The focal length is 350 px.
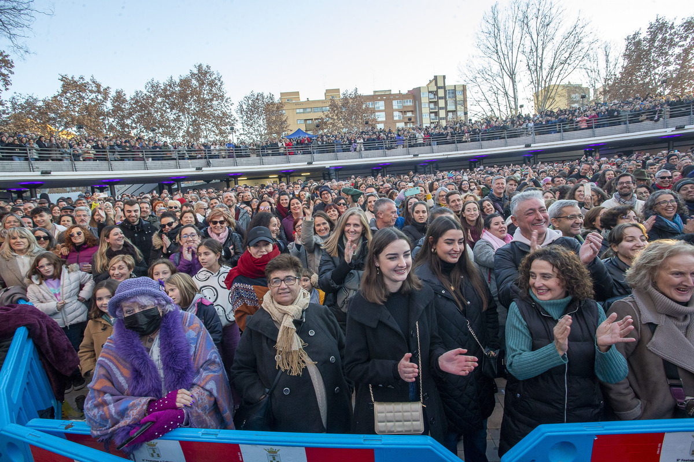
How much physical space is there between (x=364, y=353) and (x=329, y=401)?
0.44m

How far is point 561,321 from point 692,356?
27.8 inches

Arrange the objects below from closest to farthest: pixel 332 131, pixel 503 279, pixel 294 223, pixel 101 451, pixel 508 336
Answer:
pixel 101 451 < pixel 508 336 < pixel 503 279 < pixel 294 223 < pixel 332 131

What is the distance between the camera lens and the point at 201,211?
23.2 feet

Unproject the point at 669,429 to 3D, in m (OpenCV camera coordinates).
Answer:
(1.35, 0.83, 1.46)

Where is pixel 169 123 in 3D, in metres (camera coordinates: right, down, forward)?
(-15.67, -9.53, 30.94)

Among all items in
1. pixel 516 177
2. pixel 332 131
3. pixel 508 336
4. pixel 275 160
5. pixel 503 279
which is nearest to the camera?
pixel 508 336

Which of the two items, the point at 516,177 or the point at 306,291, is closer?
the point at 306,291

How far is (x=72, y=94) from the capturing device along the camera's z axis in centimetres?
2591

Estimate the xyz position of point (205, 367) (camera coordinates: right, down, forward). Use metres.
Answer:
(-0.84, 0.81, 2.08)

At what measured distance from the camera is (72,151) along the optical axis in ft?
62.8

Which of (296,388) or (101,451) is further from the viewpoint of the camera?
(296,388)

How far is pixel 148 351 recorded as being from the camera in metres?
2.00

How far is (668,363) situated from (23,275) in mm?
5772

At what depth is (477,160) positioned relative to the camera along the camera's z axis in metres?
31.7

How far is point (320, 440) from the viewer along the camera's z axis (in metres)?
1.52

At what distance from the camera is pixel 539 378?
198 centimetres

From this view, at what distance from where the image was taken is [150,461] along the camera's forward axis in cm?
177

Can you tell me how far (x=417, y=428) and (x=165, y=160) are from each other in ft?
83.7

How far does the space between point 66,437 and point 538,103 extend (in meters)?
37.8

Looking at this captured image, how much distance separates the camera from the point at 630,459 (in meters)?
1.50

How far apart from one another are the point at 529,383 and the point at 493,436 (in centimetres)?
117

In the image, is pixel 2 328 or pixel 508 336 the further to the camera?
pixel 2 328
